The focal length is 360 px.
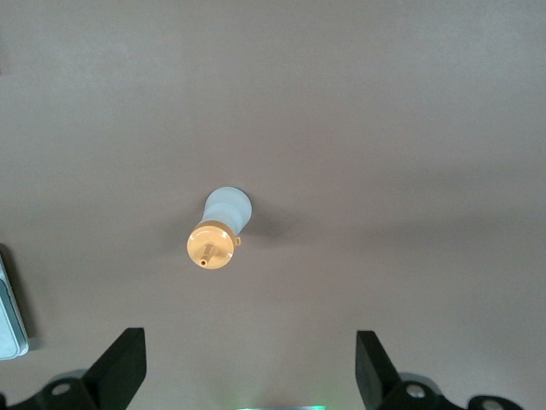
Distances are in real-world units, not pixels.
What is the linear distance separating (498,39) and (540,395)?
62.3 centimetres

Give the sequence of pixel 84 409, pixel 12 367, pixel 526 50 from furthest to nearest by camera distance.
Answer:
1. pixel 12 367
2. pixel 526 50
3. pixel 84 409

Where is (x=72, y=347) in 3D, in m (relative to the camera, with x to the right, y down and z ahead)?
(-0.354, 0.252, 0.633)

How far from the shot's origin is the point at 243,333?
61.9 centimetres

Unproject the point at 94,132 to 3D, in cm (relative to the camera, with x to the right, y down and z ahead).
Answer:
(-26.3, -10.7, 53.0)

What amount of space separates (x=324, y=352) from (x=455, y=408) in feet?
1.839

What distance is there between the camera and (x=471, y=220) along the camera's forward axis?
21.86 inches

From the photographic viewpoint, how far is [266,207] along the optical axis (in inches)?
21.89

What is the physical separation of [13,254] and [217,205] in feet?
1.228

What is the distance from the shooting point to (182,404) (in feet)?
2.177

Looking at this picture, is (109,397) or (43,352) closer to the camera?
(109,397)

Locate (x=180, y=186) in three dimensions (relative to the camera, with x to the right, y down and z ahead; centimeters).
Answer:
(-14.1, -2.8, 55.0)

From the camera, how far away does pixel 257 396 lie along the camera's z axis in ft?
2.150

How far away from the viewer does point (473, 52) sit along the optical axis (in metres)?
0.490

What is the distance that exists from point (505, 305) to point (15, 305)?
32.15 inches

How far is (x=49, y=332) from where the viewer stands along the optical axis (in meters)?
0.625

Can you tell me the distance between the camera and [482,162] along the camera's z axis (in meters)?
0.530

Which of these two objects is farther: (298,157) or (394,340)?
(394,340)

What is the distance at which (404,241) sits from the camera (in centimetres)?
56.7

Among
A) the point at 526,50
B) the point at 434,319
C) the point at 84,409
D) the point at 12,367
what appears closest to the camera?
the point at 84,409

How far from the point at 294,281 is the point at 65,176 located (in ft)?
1.291

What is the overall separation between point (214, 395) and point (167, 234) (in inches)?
12.62

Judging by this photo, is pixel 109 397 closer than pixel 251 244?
Yes
